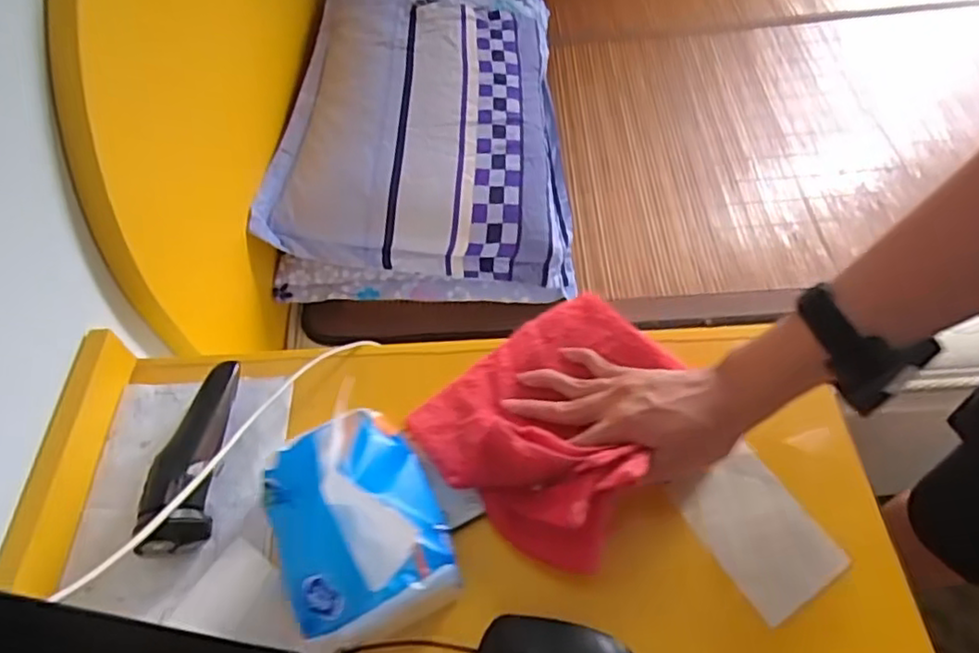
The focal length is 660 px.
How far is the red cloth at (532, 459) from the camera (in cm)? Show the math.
Edge pixels: (664, 349), (493, 526)
True size ~ 18.4 cm
Apparent size = sqrt((664 - 493)**2 + (526 - 349)**2) = 246 px
Depth = focal length * true size / apparent size = 660 * 18.4 / 246 = 49.4 cm
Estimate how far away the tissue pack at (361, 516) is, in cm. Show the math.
Edge pixels: (321, 425), (397, 629)
True size ~ 14.5 cm
Apparent size = sqrt((397 - 321)**2 + (629 - 425)**2) = 218 px
Depth = focal length * true size / apparent size = 660 * 14.5 / 218 = 43.9 cm
